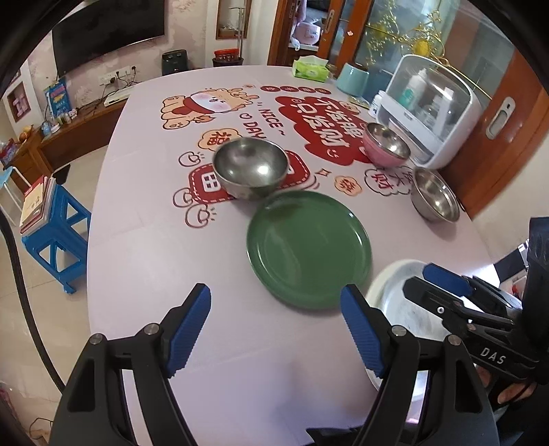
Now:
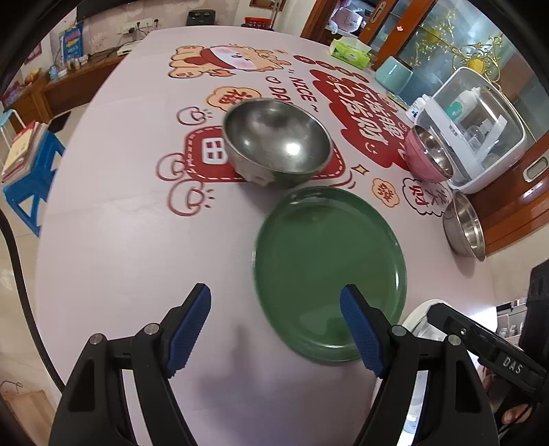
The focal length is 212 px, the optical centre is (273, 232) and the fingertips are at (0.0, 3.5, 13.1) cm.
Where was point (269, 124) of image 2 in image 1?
[244, 156]
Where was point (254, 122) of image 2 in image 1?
[233, 157]
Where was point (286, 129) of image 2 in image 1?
[256, 157]
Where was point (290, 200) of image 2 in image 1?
[265, 205]
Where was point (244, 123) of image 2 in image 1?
[227, 159]
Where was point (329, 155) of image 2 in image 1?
[287, 168]
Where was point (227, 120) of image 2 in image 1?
[215, 160]
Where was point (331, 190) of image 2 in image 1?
[296, 192]
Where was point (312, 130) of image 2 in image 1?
[274, 153]
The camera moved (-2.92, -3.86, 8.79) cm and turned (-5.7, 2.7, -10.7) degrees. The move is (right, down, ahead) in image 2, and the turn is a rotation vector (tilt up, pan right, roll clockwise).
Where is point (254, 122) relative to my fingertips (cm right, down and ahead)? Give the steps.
Same point in image 1: (233, 157)
Lens distortion: large, but it mostly cancels out here
With the camera's turn undone = (233, 157) rotated by (5.7, -2.7, 10.7) degrees = (238, 124)
Shift in x = 238 - 254 = -16 px
Pixels from centre = 238 - 273 = -35 px
Depth = (focal length * move right - pixels from centre * move ahead) / shift = (212 * (-2.92) - (-35) * 8.79) / (-16) = (-619.04 - (-307.65)) / (-16) = -311.39 / (-16) = 19.5 cm
Right of the camera ~ -1.9 cm
Down from the camera ~ -11.3 cm
Offset = (right, down, depth) - fingertips = (-1.9, -11.3, 19.5) - (0.0, 3.5, 13.1) = (-1.9, -14.8, 6.4) cm
Between the fingers? no
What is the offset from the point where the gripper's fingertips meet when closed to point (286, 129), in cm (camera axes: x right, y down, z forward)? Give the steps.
Same point in image 1: (256, 157)
Lens distortion: too large to triangulate
Estimated depth ~ 21.4 cm
Right of the camera ~ 1.4 cm
Down from the camera ~ -11.4 cm
Offset = (right, down, depth) - fingertips = (1.4, -11.4, 21.4) - (0.0, 3.5, 13.1) = (1.4, -14.9, 8.3) cm
Between the fingers? no
